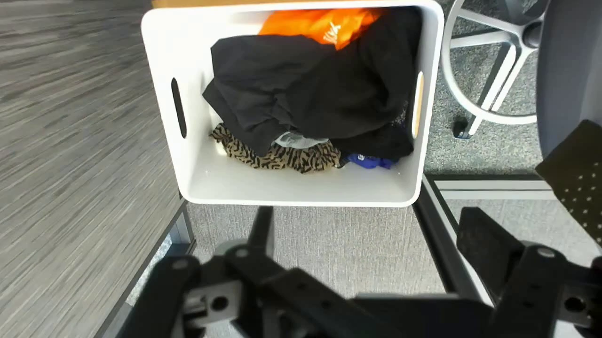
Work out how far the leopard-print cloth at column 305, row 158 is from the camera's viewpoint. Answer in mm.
approximately 622 mm
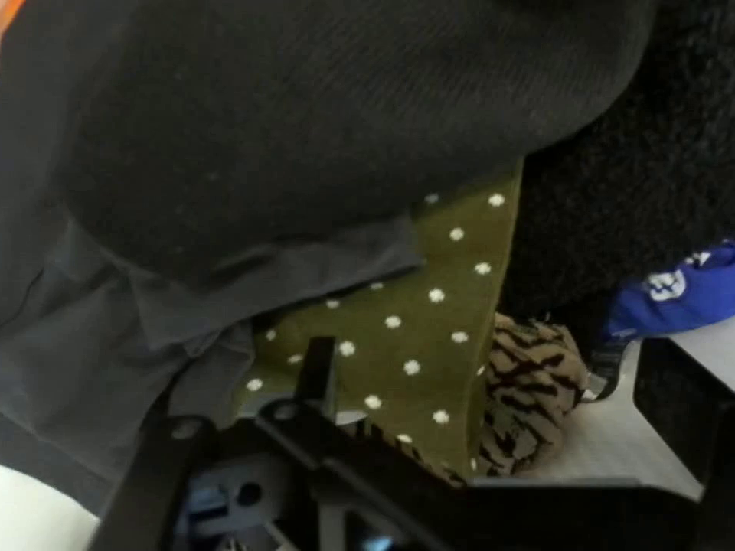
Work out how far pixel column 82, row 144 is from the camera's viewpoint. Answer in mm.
approximately 149 mm
